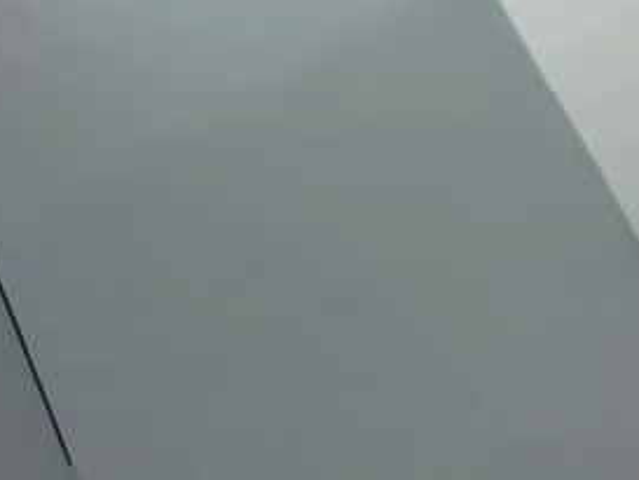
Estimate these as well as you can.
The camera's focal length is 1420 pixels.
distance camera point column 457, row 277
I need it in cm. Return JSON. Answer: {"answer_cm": 88.4}
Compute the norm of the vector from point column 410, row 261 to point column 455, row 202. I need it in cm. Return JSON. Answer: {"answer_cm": 4.5}
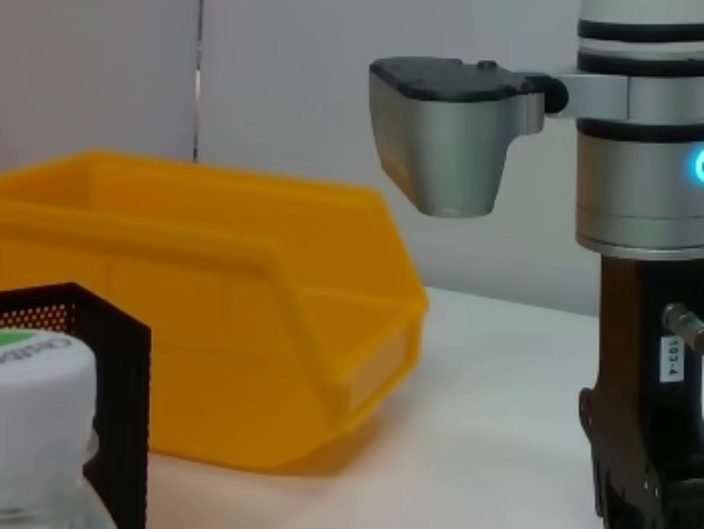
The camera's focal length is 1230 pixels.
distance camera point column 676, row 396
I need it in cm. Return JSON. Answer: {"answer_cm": 43.8}
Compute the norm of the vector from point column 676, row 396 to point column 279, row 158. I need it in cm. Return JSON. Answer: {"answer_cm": 58.6}
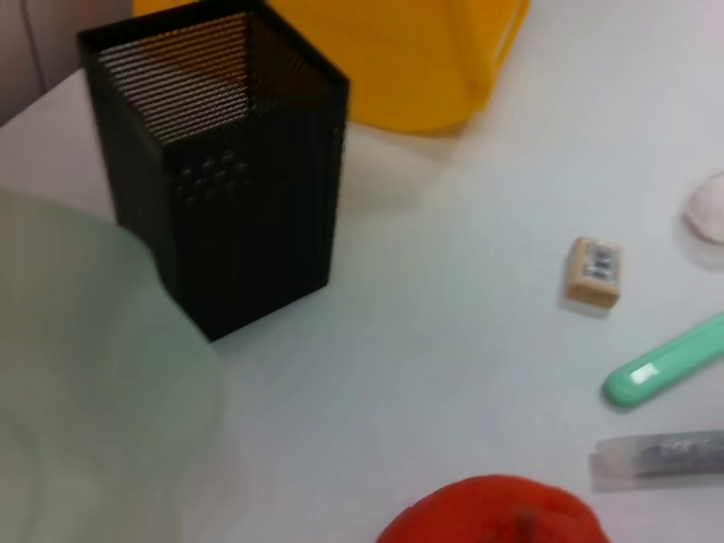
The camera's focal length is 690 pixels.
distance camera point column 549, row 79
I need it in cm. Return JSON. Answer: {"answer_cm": 44.5}
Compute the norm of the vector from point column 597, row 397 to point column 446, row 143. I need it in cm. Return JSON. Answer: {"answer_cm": 17.0}
